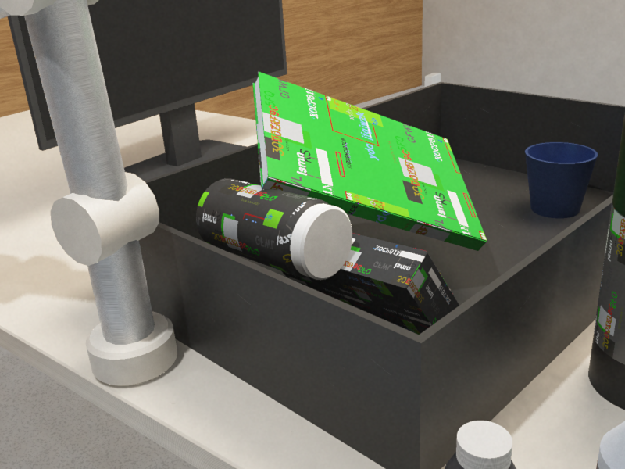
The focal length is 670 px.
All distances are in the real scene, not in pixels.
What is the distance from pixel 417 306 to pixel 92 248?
0.857 feet

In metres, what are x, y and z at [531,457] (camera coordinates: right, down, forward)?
(0.157, 0.160, 0.481)

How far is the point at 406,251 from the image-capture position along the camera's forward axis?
1.772 feet

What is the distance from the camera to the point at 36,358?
657mm

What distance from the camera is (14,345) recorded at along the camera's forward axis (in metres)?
0.681

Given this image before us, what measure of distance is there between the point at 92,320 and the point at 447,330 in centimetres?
40.6

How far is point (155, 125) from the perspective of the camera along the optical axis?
137.3cm

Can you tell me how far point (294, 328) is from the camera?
50.0cm

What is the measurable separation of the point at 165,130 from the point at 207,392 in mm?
607

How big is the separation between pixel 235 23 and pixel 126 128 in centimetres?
37.9

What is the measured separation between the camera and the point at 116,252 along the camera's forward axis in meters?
0.547

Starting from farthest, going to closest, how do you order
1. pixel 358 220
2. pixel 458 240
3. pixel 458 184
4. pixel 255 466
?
pixel 358 220
pixel 458 184
pixel 458 240
pixel 255 466

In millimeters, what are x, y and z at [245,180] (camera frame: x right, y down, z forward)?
(-80, -64, 802)

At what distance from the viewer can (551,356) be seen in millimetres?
577

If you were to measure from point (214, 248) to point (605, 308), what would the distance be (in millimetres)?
310

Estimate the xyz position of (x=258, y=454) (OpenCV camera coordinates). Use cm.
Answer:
(-4.1, 16.4, 50.0)

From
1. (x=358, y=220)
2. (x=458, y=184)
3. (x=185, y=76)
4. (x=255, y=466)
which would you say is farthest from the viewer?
(x=185, y=76)

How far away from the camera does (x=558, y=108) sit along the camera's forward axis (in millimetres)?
921

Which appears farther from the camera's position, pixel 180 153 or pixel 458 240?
pixel 180 153

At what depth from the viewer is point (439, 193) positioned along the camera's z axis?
682 millimetres

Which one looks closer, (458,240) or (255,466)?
(255,466)

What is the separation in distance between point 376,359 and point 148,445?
1.192 meters
